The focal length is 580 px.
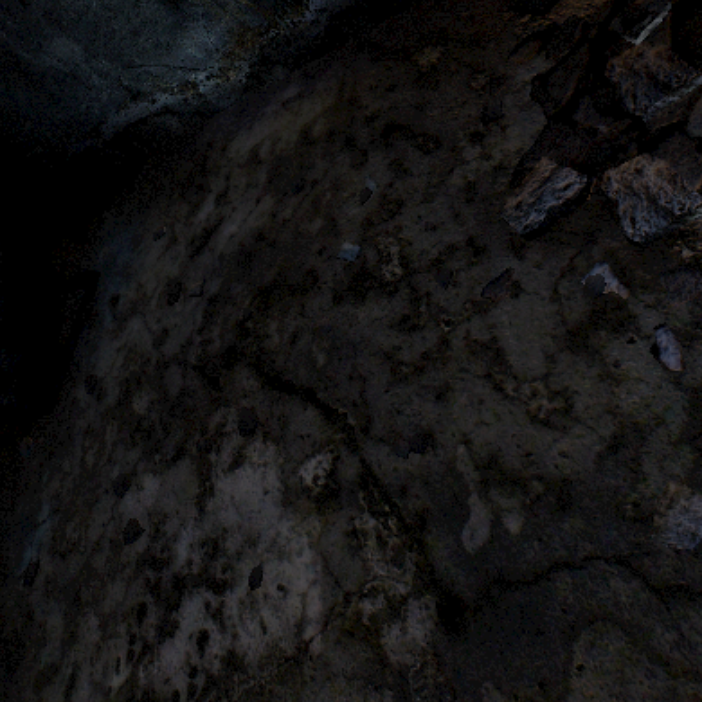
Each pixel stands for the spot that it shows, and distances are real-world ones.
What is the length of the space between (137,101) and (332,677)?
475 centimetres

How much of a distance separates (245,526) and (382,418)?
99 centimetres

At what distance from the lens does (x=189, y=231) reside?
4.63 meters

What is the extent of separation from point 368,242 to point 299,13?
6.46 ft

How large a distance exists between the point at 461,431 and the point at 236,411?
151 cm

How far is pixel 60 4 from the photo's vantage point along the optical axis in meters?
3.99

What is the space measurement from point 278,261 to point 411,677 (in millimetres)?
2362

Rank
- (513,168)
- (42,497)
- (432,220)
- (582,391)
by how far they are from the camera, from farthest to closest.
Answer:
(42,497)
(432,220)
(513,168)
(582,391)

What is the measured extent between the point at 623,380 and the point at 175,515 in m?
2.61

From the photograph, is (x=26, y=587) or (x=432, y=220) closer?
(x=432, y=220)

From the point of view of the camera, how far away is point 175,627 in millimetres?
3293

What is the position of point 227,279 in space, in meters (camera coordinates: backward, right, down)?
(-4.05, -0.88, -0.52)

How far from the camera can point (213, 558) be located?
327 cm

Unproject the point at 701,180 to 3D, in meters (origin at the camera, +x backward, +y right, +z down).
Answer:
(-2.22, 1.36, -0.67)

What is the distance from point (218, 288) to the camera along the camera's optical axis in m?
4.08

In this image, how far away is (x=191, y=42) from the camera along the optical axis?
4230mm

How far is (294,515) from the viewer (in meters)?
3.01

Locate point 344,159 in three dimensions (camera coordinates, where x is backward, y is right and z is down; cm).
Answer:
(-365, -4, -127)

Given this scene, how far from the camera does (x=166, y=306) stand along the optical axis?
446cm

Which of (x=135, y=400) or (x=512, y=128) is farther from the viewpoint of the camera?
(x=135, y=400)

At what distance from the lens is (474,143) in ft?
9.85

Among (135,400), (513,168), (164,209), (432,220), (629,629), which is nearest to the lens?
(629,629)

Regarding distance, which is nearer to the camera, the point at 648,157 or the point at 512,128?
the point at 648,157
